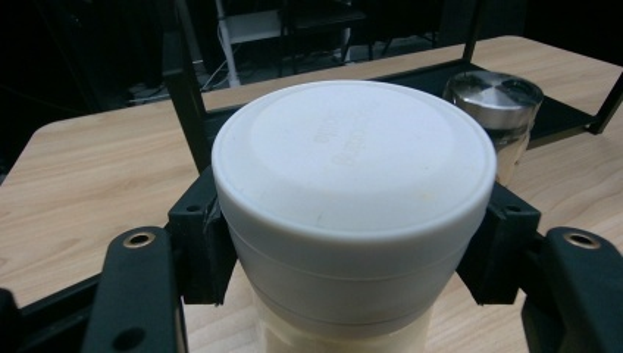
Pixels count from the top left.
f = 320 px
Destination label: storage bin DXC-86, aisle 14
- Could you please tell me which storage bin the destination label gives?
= Storage bin DXC-86.
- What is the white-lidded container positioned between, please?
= The two dark gripper jaws.
- Ranking pixel (58, 203) and the steel-lidded jar at pixel (498, 111) by distance from the camera, which comes out farther?
= pixel (58, 203)
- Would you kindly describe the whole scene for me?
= A container with a round white lid sits between dark gripper jaws above a light wood-grain tabletop. Behind it are a black frame and a clear jar with a shiny metallic lid. The background beyond the table is mostly dark.
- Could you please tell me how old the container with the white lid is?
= I'm sorry, but its age can't be told from the photo.
